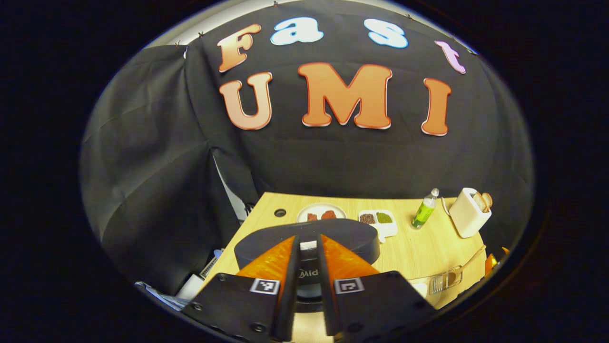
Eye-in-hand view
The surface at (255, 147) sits 770 mm from the camera.
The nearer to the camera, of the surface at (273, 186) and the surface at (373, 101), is the surface at (373, 101).
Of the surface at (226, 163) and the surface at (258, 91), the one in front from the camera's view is the surface at (258, 91).
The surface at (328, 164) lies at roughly 684 mm from the camera.
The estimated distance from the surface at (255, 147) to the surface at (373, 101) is 620 mm.
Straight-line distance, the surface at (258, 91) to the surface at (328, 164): 513 mm.
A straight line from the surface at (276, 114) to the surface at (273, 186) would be 466 mm long.
